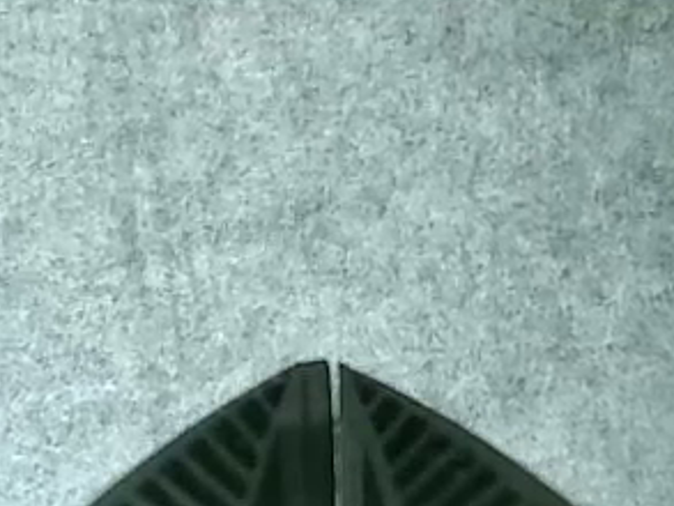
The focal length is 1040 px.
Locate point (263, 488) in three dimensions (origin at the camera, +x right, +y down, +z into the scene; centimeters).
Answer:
(-0.8, 2.5, 11.1)

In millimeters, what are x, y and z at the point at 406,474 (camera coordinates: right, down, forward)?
(7, 23, 110)

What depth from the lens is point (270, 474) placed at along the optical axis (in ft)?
0.376

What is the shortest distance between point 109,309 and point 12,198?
0.114ft

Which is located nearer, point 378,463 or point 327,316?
point 378,463

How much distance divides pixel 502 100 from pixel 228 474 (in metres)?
0.144

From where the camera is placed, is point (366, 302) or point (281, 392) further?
point (366, 302)

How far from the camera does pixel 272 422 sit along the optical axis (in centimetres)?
12.0

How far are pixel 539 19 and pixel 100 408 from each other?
0.141 meters

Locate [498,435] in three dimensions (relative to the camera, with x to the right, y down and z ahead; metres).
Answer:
(0.039, 0.044, 0.251)

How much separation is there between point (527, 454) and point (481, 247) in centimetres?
5.2

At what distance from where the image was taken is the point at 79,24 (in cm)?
24.0

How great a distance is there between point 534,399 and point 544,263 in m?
0.033

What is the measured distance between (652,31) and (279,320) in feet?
0.359

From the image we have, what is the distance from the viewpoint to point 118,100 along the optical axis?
0.243m

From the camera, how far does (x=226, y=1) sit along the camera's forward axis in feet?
0.772

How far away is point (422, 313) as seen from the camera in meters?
0.247

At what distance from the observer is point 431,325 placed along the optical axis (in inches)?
9.73

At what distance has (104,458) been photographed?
0.263 m

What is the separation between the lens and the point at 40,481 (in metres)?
0.266

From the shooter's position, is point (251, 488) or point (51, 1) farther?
point (51, 1)
